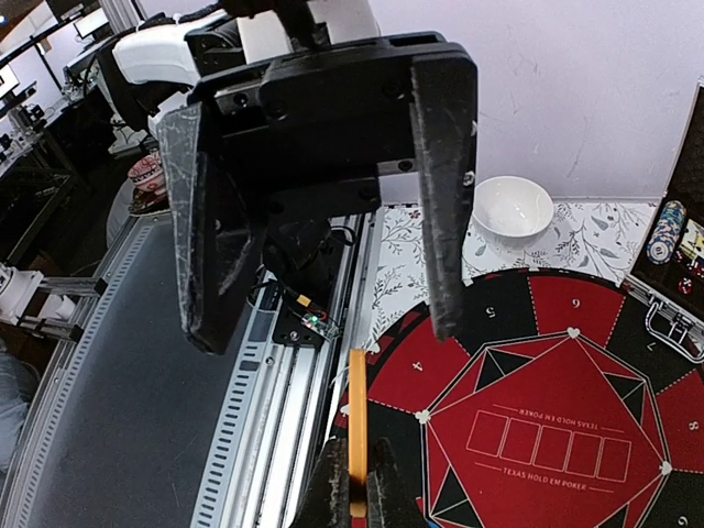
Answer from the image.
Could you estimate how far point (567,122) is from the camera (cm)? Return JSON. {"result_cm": 49.0}
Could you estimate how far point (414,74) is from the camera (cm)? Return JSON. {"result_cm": 9.9}
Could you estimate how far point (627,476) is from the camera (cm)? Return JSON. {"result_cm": 27.3}
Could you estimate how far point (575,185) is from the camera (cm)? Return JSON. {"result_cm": 57.1}
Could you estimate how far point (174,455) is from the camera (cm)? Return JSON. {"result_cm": 40.1}
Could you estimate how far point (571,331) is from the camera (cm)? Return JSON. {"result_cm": 39.7}
